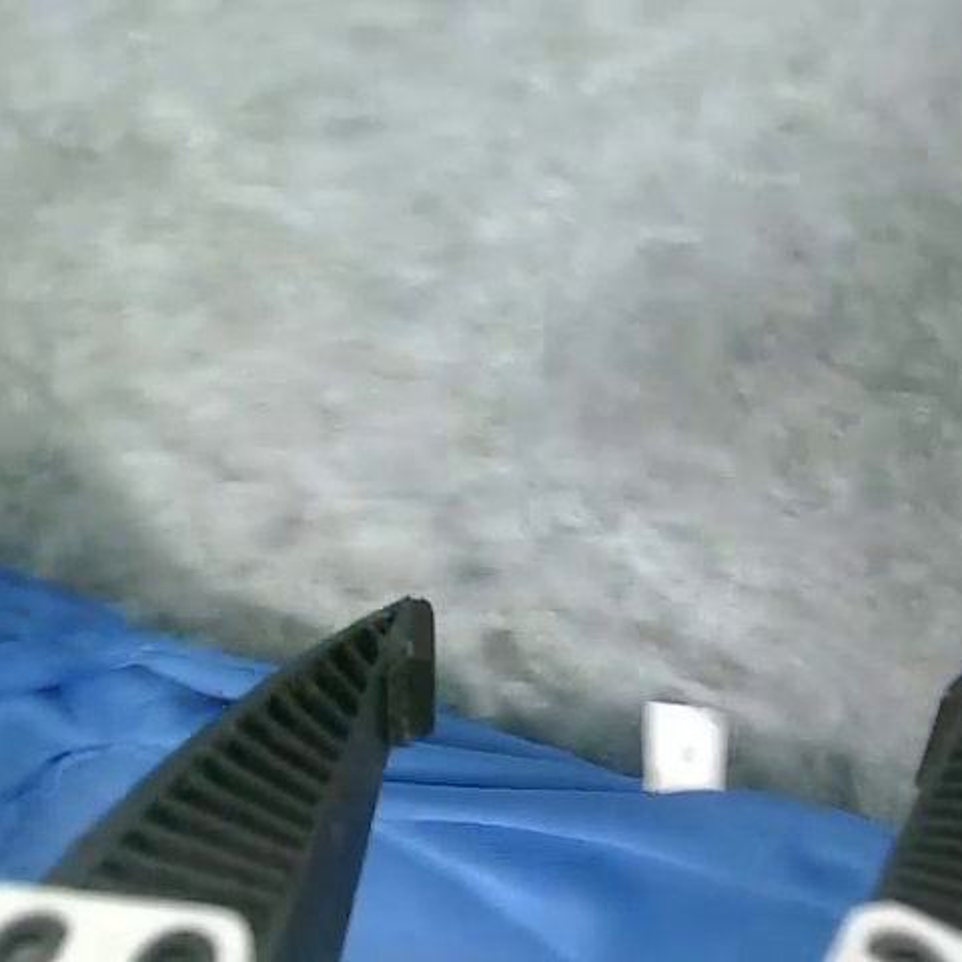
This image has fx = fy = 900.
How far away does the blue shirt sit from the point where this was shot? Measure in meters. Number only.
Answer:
0.173
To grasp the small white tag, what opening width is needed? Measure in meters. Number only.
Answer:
0.017
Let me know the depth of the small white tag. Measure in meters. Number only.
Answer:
0.186
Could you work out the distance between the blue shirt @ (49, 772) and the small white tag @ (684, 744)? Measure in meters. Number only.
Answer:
0.125
